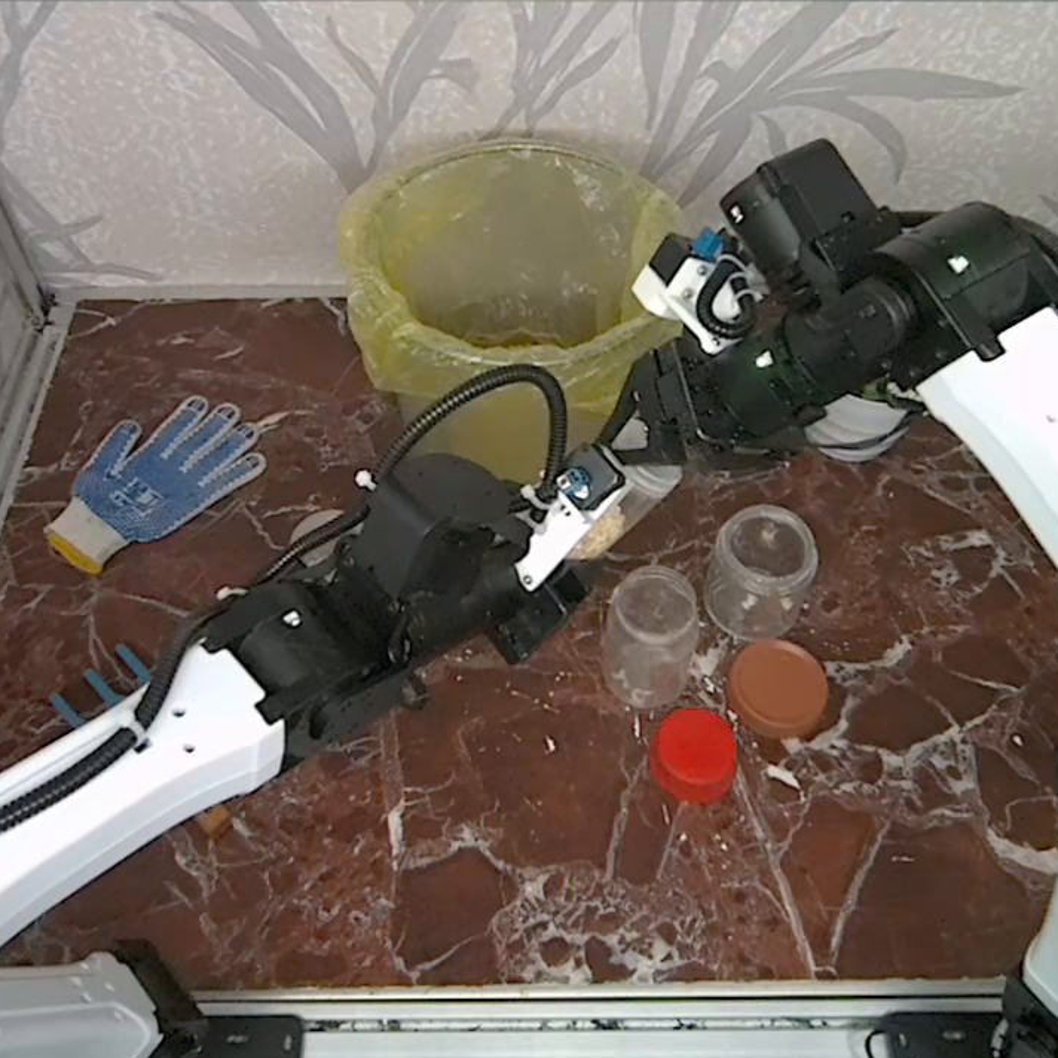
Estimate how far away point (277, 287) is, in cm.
126.8
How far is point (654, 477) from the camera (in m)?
0.684
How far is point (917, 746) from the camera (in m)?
0.908
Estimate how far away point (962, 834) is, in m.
0.862
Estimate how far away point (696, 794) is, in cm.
87.4
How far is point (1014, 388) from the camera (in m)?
0.485
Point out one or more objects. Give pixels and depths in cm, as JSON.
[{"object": "red-lidded oatmeal jar", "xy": [648, 633], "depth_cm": 84.2}, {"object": "brown-lidded oatmeal jar", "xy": [757, 578], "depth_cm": 89.1}, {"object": "red jar lid", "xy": [694, 754], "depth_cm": 88.6}, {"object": "brown jar lid", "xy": [776, 691], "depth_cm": 92.1}, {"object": "blue dotted white work glove", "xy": [130, 495], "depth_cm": 105.9}]
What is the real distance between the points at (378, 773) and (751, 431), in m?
0.462
